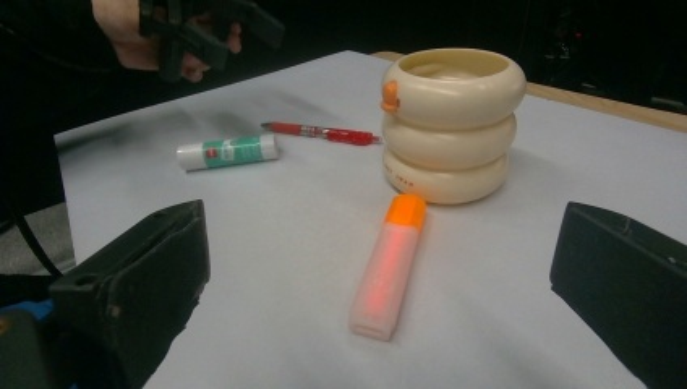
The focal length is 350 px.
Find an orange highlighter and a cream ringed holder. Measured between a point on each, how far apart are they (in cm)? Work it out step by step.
Orange highlighter: at (389, 261), depth ≈ 21.6 cm
Cream ringed holder: at (451, 122), depth ≈ 23.2 cm
Gap across the image ≈ 9.9 cm
Depth gap = 23.2 - 21.6 = 1.6 cm
Straight-line distance = √(gap across the image² + depth gap²) = √(9.9² + 1.6²) = 10.0 cm
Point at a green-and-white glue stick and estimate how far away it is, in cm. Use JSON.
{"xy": [227, 151], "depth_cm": 34.5}
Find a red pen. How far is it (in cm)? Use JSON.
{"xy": [323, 132], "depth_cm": 38.7}
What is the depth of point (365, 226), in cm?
26.8
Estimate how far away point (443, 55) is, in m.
0.293
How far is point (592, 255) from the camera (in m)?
0.075
